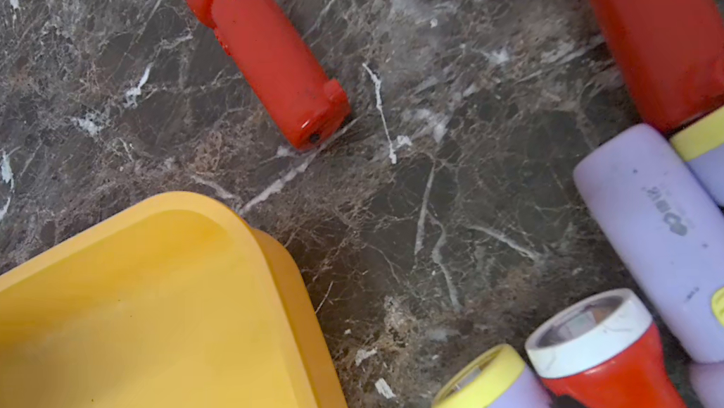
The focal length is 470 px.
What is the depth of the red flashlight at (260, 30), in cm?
23.8
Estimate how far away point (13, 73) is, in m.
0.312
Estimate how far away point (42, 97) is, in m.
0.303
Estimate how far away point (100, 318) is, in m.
0.281
